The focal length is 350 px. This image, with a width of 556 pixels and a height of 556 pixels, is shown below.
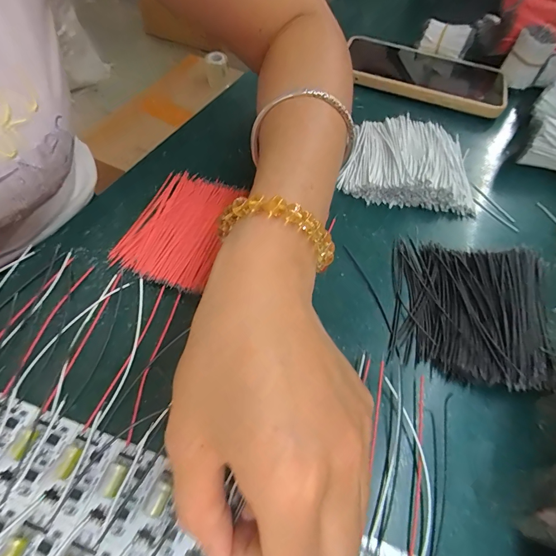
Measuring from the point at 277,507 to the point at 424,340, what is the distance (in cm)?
13.6

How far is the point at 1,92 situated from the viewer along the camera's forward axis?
177 millimetres

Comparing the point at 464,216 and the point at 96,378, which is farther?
the point at 464,216

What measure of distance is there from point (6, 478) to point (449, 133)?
14.79 inches

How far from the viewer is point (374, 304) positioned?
0.725 feet

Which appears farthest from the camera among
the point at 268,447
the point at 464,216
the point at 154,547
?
the point at 464,216

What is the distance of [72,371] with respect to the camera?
18.6cm

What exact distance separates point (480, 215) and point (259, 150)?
172 mm

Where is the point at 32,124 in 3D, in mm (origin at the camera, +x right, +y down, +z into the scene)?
(-137, -86, 197)

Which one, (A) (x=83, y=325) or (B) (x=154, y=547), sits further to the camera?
(A) (x=83, y=325)

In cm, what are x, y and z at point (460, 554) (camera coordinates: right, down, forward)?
(7.9, 12.0, 15.4)

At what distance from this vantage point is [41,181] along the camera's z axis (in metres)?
0.227

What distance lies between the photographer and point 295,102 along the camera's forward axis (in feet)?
0.633

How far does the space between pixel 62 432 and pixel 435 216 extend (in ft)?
0.875

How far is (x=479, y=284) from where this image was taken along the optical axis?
21.3cm

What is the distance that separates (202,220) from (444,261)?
163 millimetres

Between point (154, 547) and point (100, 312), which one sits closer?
point (154, 547)

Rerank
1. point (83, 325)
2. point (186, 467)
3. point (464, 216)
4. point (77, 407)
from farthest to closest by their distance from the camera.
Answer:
1. point (464, 216)
2. point (83, 325)
3. point (77, 407)
4. point (186, 467)

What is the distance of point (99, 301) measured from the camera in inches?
8.14

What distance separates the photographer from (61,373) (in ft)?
0.606

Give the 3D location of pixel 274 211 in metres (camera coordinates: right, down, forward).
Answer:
(-0.002, -0.028, 0.149)

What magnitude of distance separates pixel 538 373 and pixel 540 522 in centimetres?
6.6

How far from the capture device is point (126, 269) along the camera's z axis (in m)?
0.219
